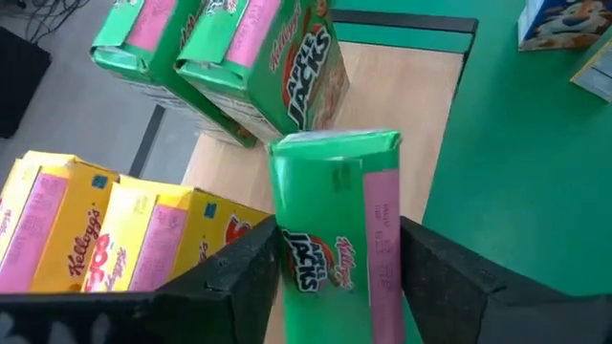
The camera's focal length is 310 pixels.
> If only the left half of the picture were kept, would the part of the blue box at (x=561, y=24) be cropped out?
yes
> If the two vertical halves of the frame changed places, would the part of the blue box at (x=561, y=24) be found to the left of the centre line?
yes
